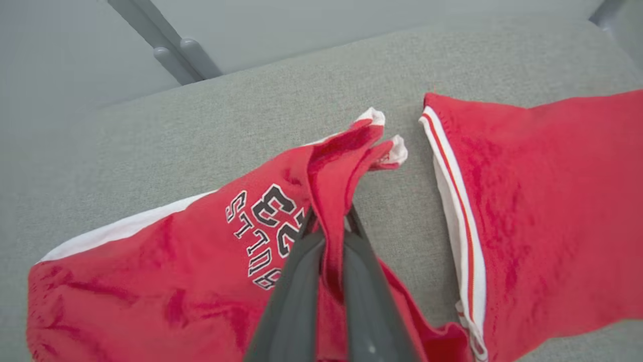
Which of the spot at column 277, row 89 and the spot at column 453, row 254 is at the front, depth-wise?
the spot at column 453, row 254
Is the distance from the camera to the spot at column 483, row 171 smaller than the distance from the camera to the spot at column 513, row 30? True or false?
true
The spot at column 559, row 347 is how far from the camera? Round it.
6 inches
